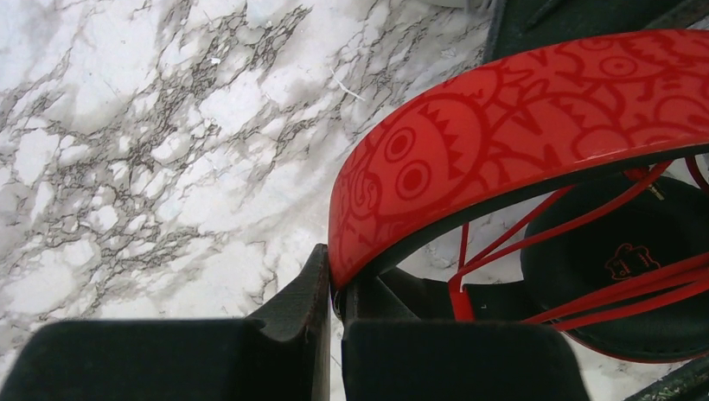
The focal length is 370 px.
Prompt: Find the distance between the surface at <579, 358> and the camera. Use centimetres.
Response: 26.4 centimetres

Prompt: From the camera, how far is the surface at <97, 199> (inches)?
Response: 13.5 inches

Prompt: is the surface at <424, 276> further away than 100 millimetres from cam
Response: yes

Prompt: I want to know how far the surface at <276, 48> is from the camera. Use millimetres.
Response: 310 millimetres

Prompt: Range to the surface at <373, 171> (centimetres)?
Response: 10.0 centimetres

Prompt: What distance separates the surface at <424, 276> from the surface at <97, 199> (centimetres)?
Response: 30.1 centimetres

